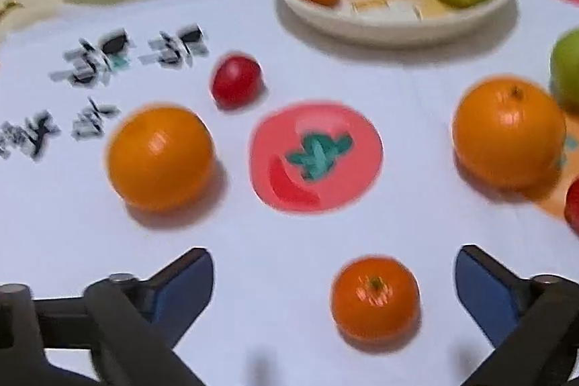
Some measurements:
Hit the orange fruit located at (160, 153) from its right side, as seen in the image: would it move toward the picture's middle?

No.

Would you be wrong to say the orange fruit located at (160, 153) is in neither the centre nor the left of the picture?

Yes.

